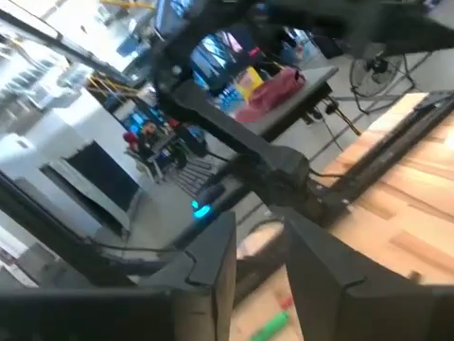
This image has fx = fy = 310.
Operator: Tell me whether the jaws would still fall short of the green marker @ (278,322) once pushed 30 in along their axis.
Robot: no
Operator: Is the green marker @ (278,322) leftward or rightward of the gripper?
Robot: right
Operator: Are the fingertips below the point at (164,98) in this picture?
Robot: yes
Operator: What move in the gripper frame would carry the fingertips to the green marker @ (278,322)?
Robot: right: 2.5 in, down: 13.5 in, forward: 11.0 in
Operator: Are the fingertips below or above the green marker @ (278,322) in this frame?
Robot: above
